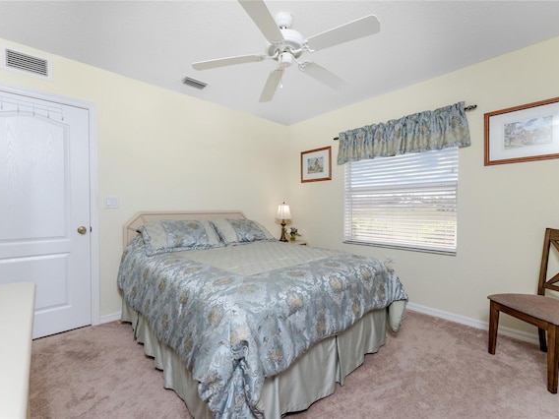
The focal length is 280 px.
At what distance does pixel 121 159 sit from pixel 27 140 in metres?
0.68

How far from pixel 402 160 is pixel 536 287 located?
163 cm

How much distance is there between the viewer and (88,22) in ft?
6.64

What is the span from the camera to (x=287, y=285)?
4.96ft

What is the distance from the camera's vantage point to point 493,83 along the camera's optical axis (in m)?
2.37

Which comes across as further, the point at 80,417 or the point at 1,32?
the point at 1,32

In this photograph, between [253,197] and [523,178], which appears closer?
[523,178]

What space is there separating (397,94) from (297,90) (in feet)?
3.63

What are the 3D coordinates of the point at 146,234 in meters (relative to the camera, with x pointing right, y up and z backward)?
(-1.21, -0.23, -2.58)

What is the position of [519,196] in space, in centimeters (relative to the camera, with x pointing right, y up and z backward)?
(203, 11, -225)

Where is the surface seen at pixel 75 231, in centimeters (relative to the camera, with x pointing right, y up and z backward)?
(-185, -20, -259)

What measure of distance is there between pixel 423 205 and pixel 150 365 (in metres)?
2.84

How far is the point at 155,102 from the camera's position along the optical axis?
301 centimetres

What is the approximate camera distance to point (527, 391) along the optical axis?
5.30ft

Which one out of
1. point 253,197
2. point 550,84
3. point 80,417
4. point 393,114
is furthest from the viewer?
point 253,197

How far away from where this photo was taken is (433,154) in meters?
2.78

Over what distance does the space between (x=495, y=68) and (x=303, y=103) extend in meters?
1.94

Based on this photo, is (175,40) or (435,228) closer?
(175,40)

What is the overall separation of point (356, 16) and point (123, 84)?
7.46 feet

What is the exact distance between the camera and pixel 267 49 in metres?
1.71

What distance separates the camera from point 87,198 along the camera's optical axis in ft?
8.63

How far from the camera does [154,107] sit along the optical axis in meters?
3.00

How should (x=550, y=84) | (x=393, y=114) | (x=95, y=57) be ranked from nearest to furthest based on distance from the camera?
(x=550, y=84)
(x=95, y=57)
(x=393, y=114)
